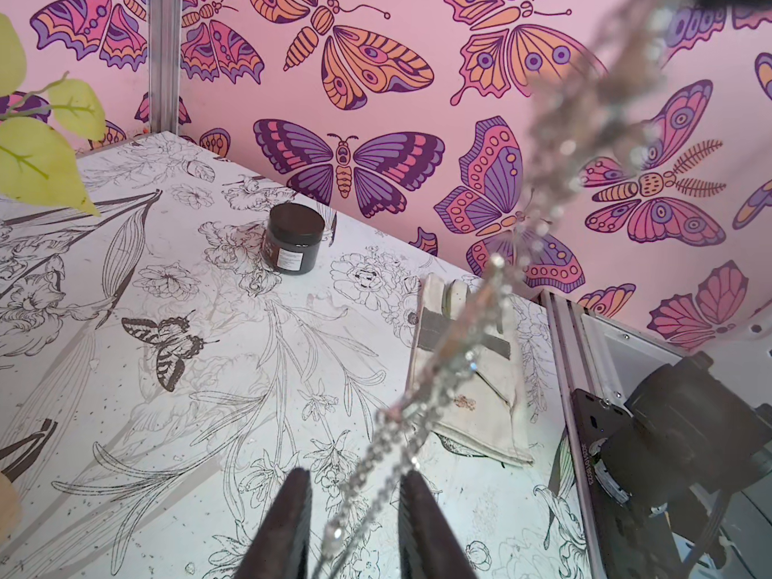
How far is the dark jar at (x=293, y=230) away from the flower at (x=165, y=280), in centimeters? A rough figure will do. Answer in a sentence.

It's about 15 centimetres.

Planning a pinch grasp: is the dark jar narrower than the 9.9 centimetres finger gap?

Yes.

What distance is the flower at (x=165, y=280) from the camera at, in centimeters? A rough figure will do. Tell me briefly.

42 centimetres or so.

